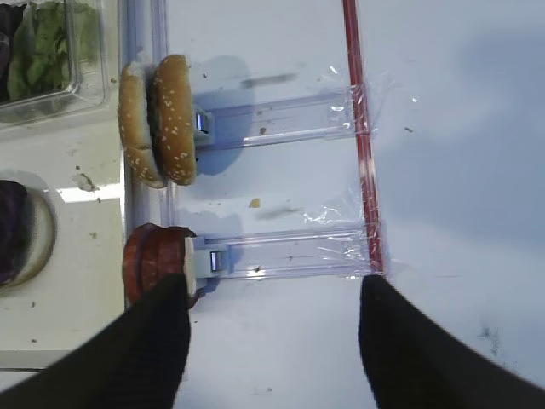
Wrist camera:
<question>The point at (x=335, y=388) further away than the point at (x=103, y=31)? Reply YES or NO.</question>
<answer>NO.</answer>
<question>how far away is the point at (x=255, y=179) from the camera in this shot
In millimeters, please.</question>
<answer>337</answer>
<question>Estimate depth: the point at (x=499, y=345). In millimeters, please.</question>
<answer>289</answer>
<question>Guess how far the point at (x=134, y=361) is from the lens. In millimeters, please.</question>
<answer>94</answer>
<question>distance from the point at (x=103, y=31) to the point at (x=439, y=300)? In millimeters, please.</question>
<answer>361</answer>
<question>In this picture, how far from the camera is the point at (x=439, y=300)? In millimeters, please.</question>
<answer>300</answer>
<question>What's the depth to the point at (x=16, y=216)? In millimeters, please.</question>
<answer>342</answer>
